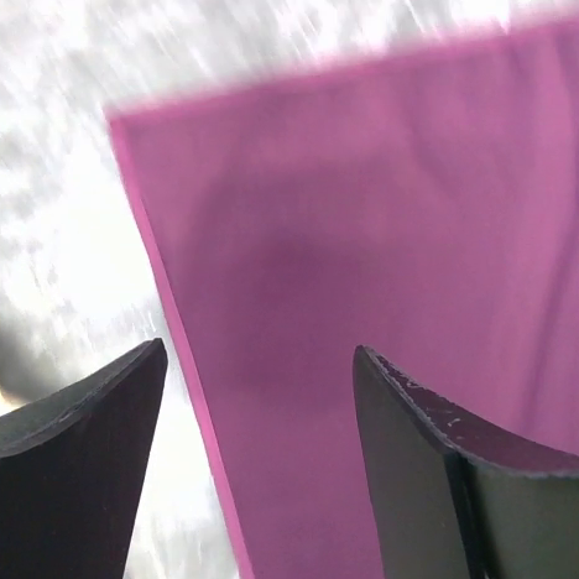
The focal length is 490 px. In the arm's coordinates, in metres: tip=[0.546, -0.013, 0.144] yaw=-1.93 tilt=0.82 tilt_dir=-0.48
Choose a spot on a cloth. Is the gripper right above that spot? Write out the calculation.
Cloth: at (455, 207)
Going straight down, the gripper lands at: (239, 311)
Gap right in the picture ≈ 0.124 m
Gap up in the picture ≈ 0.062 m
Picture right, in the arm's axes = (cos(yaw), sin(yaw)) = (cos(-1.93), sin(-1.93)) = (-0.352, -0.936)
Picture up, in the arm's axes = (-sin(yaw), cos(yaw)) = (0.936, -0.352)
Move = gap right × picture right + gap up × picture up = 0.124 × (-0.352, -0.936) + 0.062 × (0.936, -0.352) = (0.014, -0.138) m
Goal = tip + move = (0.546, -0.013) + (0.014, -0.138) = (0.560, -0.151) m
Distance to move = √(0.014² + (-0.138)²) = 0.139 m
Lined up (within 0.02 m)? 0.139 ≥ 0.02, so no
